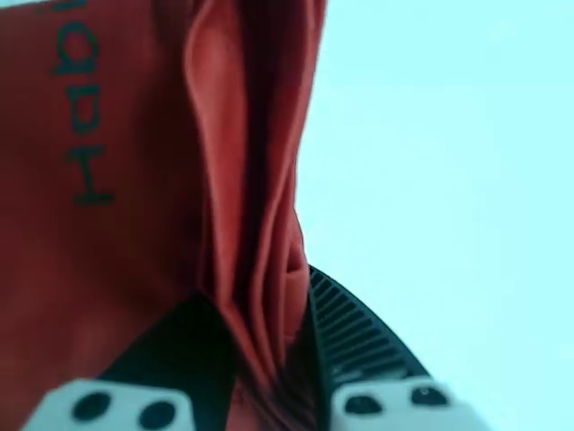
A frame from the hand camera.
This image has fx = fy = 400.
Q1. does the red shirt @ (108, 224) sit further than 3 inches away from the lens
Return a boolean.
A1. true

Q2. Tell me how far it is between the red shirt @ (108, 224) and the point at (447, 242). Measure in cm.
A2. They're about 14.0 centimetres apart.

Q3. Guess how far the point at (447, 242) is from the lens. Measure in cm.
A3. It's 18.4 centimetres away.

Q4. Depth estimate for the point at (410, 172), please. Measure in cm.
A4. Somewhere near 18.1 centimetres.

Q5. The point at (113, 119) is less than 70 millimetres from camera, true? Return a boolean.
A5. false

